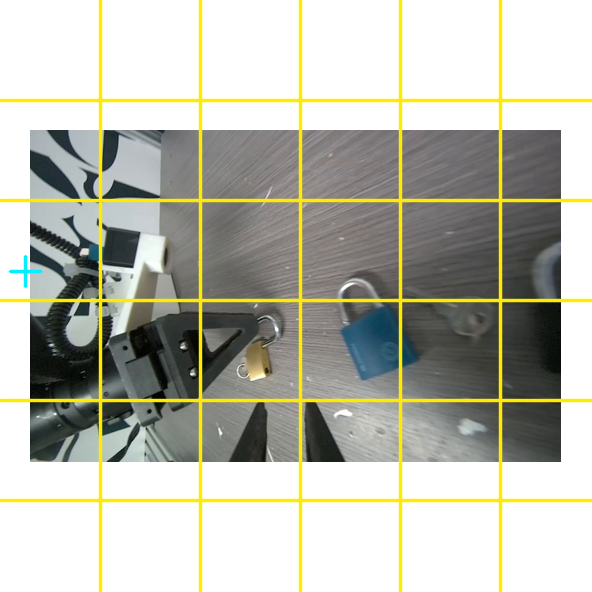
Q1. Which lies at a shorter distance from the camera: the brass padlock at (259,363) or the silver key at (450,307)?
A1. The silver key.

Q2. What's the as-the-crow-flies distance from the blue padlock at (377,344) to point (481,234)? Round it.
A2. 0.08 meters.

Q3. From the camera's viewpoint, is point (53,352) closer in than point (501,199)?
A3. No.

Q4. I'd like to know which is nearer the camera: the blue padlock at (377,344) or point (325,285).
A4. The blue padlock at (377,344).

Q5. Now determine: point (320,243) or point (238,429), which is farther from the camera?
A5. Point (238,429).

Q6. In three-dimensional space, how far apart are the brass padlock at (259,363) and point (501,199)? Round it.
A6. 0.21 meters.

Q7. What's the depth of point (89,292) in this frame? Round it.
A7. 0.17 meters.

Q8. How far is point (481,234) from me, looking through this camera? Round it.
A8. 0.11 meters.

